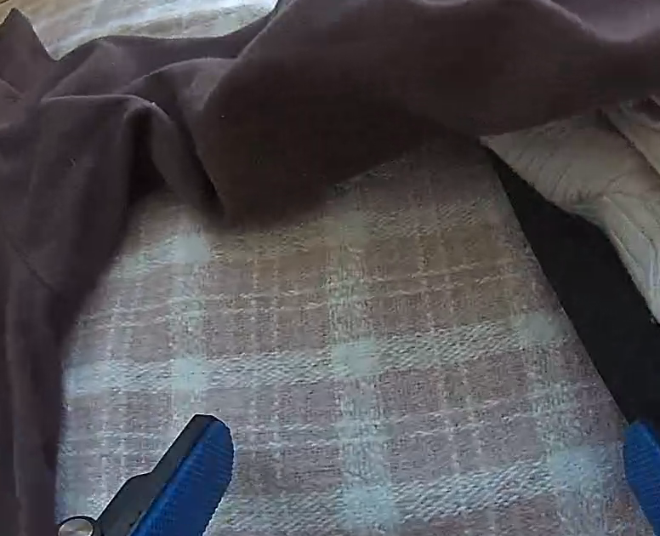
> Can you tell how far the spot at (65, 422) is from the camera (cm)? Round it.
13 centimetres
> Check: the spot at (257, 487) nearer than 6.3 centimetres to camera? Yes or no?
no
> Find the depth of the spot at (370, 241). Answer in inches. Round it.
5 inches
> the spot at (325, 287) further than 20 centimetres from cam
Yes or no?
no
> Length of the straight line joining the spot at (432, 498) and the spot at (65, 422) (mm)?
101 millimetres
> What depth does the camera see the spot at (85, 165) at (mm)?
157 millimetres
